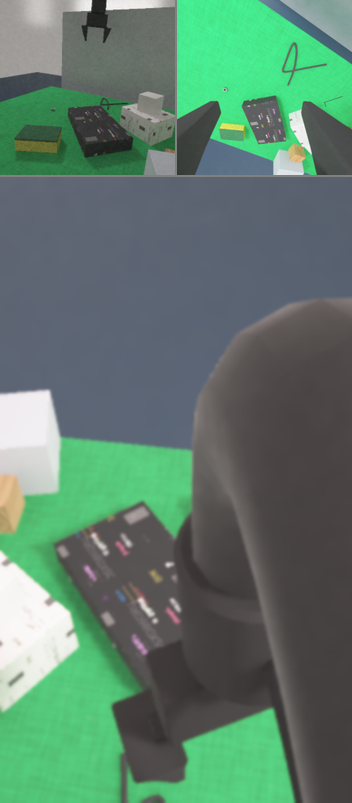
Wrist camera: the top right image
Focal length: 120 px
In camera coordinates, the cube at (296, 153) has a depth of 0.557 metres.
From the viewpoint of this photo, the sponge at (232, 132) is 0.536 metres away.
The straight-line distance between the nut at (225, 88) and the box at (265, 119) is 0.202 metres.
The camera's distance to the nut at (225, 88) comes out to 0.456 metres.
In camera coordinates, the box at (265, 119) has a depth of 0.479 metres.
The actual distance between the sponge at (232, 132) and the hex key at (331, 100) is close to 0.449 metres.
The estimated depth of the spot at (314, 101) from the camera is 0.460 metres.
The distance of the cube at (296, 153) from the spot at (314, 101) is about 0.289 metres.
